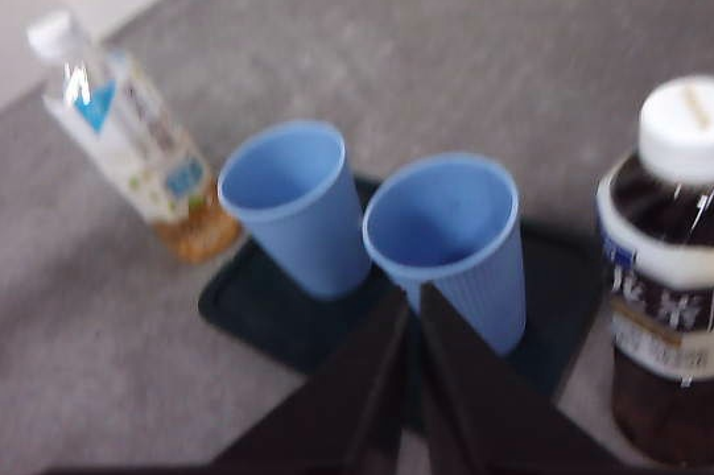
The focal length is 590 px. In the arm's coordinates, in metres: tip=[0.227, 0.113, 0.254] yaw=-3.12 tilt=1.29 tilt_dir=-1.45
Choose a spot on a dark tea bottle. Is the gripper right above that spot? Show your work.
Dark tea bottle: pixel (697, 269)
Going straight down, the gripper lands: below the picture
Offset right in the picture ≈ 0.072 m
Offset up in the picture ≈ 0.047 m
Picture right, in the arm's axes = (cos(yaw), sin(yaw)) = (cos(-3.12), sin(-3.12)) = (-1.000, -0.022)
Picture up, in the arm's axes = (-sin(yaw), cos(yaw)) = (0.022, -1.000)
Move = offset right × picture right + offset up × picture up = 0.072 × (-1.000, -0.022) + 0.047 × (0.022, -1.000) = (-0.071, -0.049) m
Target = tip + move = (0.227, 0.113) + (-0.071, -0.049) = (0.156, 0.064) m
Length of the move = √((-0.071)² + (-0.049)²) = 0.086 m
Lined up (within 0.02 m)? 0.086 ≥ 0.02, so no
